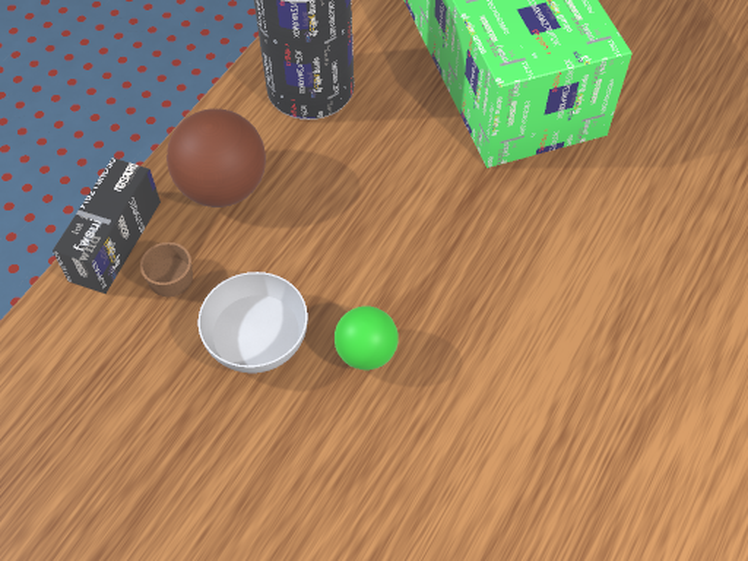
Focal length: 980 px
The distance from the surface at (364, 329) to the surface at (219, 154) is 15.3cm.
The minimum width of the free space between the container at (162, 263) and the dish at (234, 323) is 2.5cm.
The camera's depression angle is 58°.
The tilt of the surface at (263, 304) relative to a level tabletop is 0°.
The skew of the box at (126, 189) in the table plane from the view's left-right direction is 70°.
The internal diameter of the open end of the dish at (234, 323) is 6.6cm.
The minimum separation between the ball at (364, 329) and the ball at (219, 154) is 11.4cm.
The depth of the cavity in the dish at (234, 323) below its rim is 1.8cm.
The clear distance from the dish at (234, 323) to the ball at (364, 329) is 1.8cm.
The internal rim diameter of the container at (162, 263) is 3.0cm.
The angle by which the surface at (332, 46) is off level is 90°.
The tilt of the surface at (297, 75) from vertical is 0°.
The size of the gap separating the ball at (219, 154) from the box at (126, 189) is 1.2cm.
